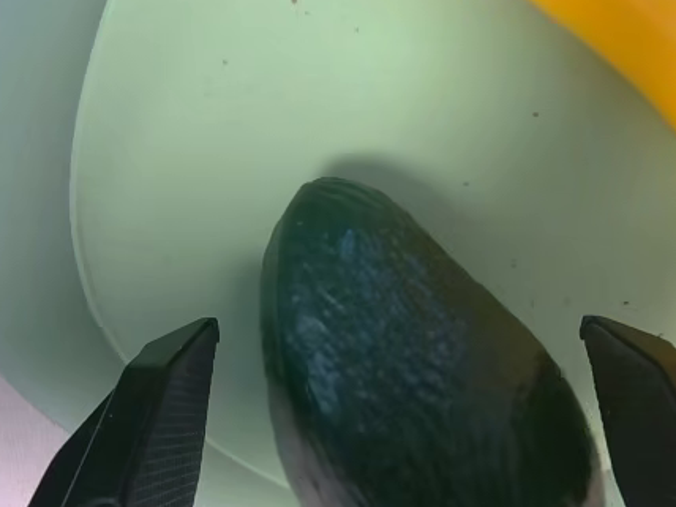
Is the avocado at (422, 398) less than 16cm from the camera? Return a boolean.
True
Say the depth of the surface at (376, 386).
10.3cm.
How far are the avocado at (422, 398) and the surface at (43, 108) from each other?
10.6cm.
